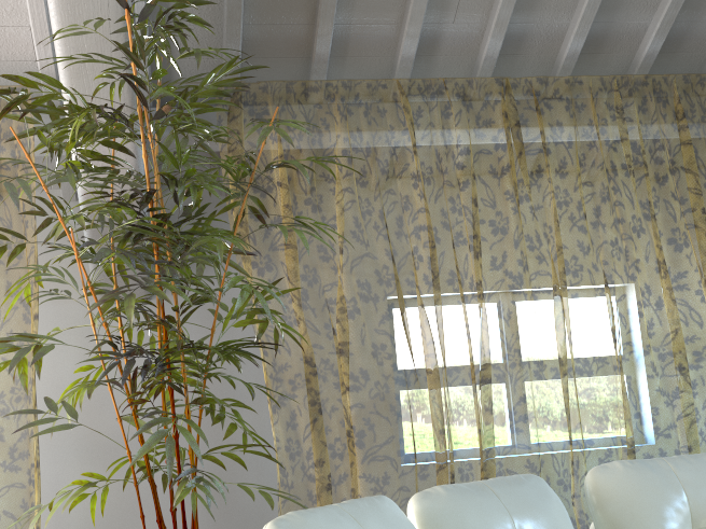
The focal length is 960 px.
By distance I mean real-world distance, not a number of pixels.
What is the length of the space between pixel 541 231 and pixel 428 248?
4.03ft

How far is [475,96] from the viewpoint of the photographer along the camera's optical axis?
10.4 meters

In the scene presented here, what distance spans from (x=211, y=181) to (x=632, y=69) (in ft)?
8.74

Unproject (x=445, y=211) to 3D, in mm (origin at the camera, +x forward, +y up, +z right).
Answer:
(10583, 585, 1022)

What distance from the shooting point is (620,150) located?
10.3 m

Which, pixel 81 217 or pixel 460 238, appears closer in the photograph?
pixel 81 217

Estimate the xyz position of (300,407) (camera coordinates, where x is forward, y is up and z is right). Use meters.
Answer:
(10.22, -1.53, -0.56)

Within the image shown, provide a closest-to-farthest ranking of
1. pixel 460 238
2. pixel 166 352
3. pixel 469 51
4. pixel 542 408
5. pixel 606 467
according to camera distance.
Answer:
pixel 606 467
pixel 166 352
pixel 469 51
pixel 542 408
pixel 460 238

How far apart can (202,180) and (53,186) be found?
8.10 ft

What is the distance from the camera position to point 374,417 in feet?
32.7

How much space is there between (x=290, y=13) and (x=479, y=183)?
6.01 metres

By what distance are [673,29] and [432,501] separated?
11.0ft

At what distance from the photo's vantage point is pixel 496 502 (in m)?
2.46

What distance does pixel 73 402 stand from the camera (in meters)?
3.27

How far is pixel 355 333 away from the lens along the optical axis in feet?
33.6

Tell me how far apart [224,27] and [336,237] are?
6.43 m

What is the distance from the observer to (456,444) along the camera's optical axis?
8.96 m

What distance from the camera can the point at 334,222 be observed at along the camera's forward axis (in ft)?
35.4

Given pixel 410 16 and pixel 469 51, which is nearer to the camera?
pixel 410 16

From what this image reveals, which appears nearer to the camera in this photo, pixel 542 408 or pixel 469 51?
pixel 469 51

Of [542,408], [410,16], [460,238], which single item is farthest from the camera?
[460,238]

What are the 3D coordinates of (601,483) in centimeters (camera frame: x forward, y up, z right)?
(261, -59, 67)

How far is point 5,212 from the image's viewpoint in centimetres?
1118
